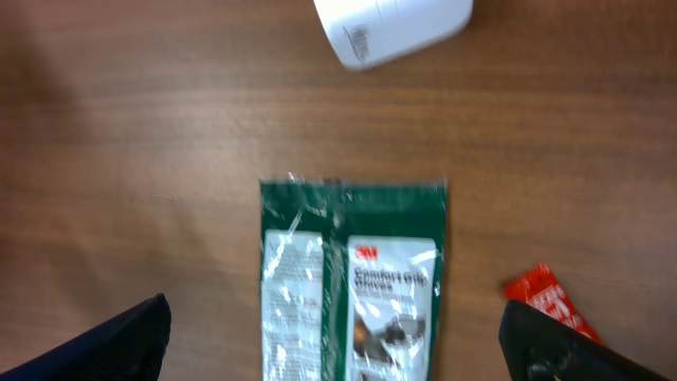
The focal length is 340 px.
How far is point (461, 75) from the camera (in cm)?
23.6
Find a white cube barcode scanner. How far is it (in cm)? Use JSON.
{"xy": [377, 30], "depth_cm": 20.6}
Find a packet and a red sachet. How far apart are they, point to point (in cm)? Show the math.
Packet: at (353, 236), depth ~ 24.6 cm
Red sachet: at (534, 289), depth ~ 22.4 cm
Difference in the image plane ~ 12.2 cm
Depth difference = 24.6 - 22.4 = 2.2 cm
Total distance = sqrt(difference in the image plane**2 + depth difference**2) = sqrt(12.2**2 + 2.2**2) = 12.4 cm
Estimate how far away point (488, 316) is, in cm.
23.6
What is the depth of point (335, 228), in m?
0.251
